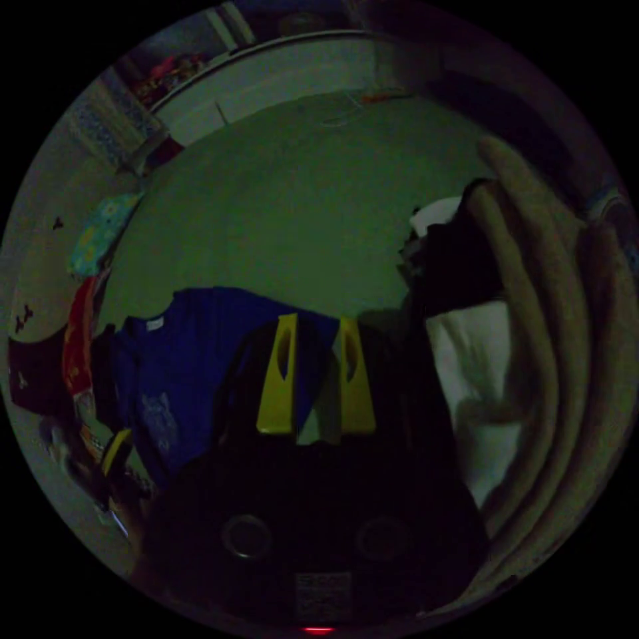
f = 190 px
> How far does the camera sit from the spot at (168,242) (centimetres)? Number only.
41.0
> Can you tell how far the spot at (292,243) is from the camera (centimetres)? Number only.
28.2
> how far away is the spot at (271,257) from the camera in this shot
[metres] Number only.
0.286
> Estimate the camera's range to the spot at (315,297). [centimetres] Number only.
25.4
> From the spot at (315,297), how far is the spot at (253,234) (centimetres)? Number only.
18.4
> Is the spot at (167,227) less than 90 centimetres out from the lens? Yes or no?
Yes.
